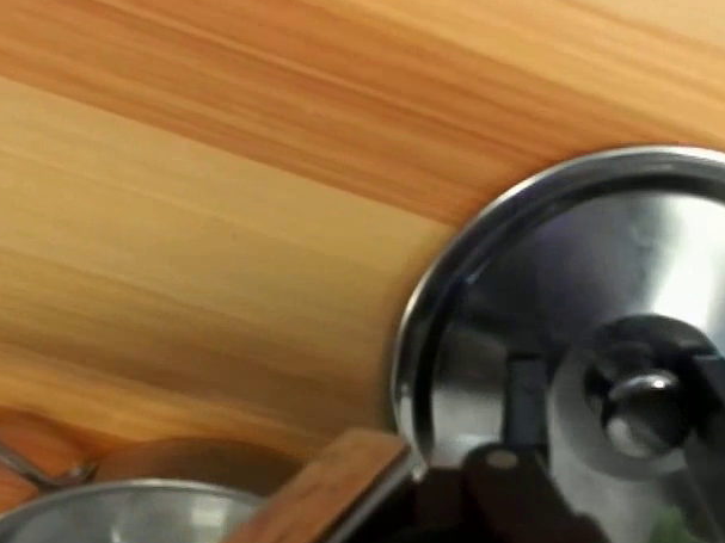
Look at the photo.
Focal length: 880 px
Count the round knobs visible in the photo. There is one round knob.
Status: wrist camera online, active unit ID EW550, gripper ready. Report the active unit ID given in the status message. The active unit ID is EW550.
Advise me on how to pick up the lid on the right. Grip it by its central knob.
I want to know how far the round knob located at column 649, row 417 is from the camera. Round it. 15 cm
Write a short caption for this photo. Shiny metal cookware rests on a striped wooden surface.
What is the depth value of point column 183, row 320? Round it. 17 cm
